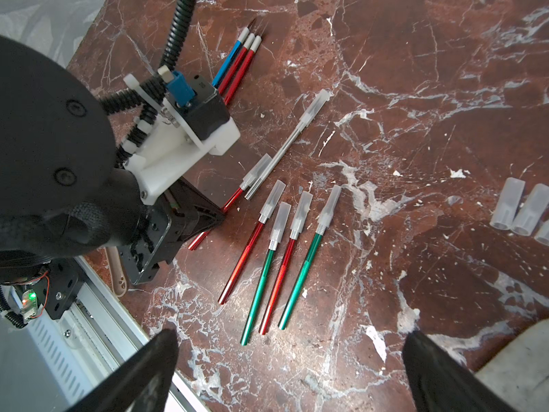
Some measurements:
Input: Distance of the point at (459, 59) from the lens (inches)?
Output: 8.7 in
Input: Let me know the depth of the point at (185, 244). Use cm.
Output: 29.6 cm
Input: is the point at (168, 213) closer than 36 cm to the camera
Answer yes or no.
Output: yes
